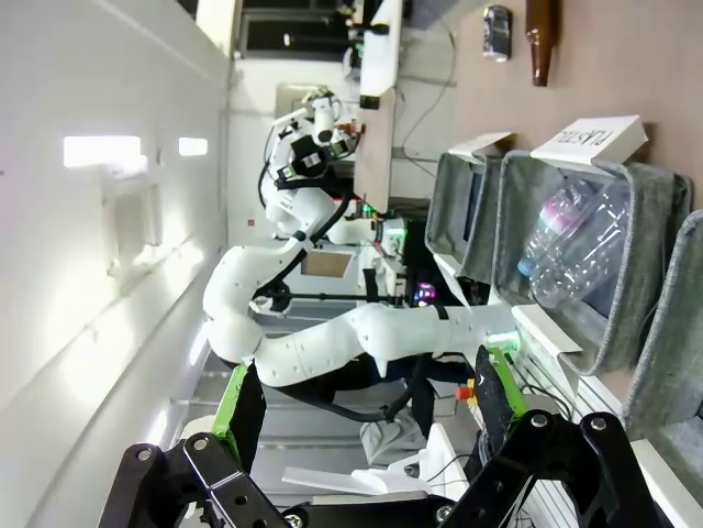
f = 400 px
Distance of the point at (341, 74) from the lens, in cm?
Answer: 499.6 cm.
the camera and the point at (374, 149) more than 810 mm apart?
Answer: Yes.
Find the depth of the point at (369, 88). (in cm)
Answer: 196.9 cm.
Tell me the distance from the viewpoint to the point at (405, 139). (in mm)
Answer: 2005 mm.
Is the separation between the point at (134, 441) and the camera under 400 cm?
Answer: Yes.
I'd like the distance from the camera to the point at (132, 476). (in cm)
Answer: 7.8 cm.
